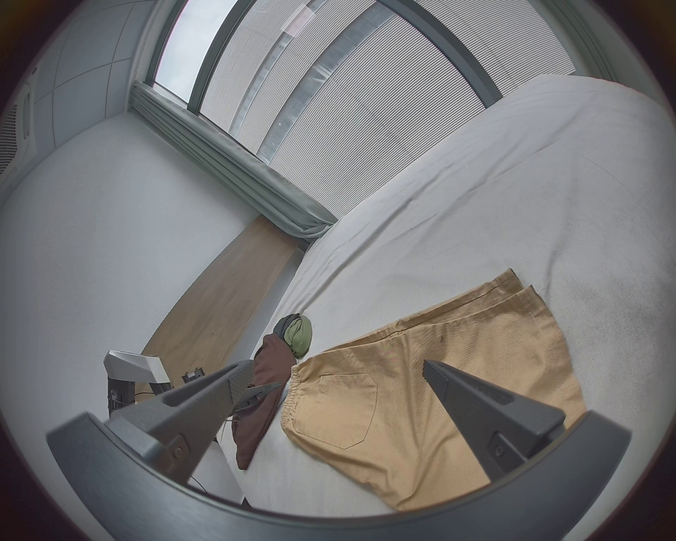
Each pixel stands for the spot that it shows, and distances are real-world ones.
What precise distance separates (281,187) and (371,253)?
3.209ft

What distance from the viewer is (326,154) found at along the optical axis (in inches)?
42.41

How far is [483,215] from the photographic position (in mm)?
288

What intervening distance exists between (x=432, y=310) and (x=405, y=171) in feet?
2.944

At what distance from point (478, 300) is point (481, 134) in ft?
2.250

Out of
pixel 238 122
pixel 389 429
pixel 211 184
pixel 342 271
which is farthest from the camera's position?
pixel 211 184

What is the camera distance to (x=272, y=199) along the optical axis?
1247 millimetres

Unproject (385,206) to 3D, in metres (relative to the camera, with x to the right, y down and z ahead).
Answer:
(0.204, -0.274, 0.742)

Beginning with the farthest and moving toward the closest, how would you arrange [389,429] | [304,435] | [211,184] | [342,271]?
[211,184], [342,271], [304,435], [389,429]

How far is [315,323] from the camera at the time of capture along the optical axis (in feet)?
1.869

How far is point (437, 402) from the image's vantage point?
0.532 feet

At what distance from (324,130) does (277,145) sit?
13.80 inches

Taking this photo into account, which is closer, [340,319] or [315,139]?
[340,319]

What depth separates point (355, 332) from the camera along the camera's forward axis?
1.274 feet

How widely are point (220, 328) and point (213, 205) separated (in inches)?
34.98

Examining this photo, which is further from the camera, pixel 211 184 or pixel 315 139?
pixel 211 184

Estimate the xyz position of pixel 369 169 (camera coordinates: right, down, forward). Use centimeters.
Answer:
(20.8, -65.7, 108.1)

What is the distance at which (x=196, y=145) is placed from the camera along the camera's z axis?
0.999 m

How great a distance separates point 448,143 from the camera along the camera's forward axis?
65.4 cm

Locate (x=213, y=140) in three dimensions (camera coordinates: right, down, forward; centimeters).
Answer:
(-89.8, -94.2, 98.1)

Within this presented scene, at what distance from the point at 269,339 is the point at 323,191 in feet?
3.476

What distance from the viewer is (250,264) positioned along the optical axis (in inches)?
44.50

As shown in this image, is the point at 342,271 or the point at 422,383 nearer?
the point at 422,383
